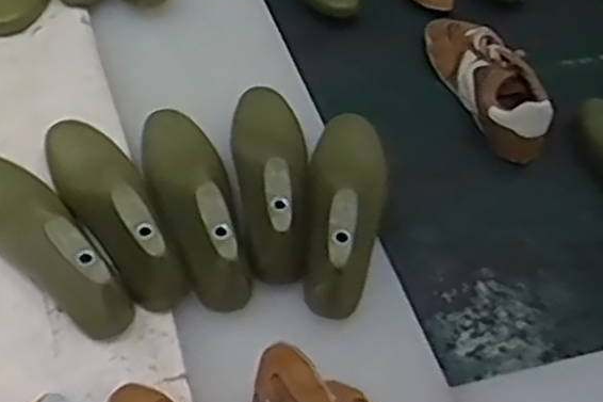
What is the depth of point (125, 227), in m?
0.75
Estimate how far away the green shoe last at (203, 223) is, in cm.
80.4
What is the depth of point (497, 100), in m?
1.01
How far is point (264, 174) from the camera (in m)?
0.80
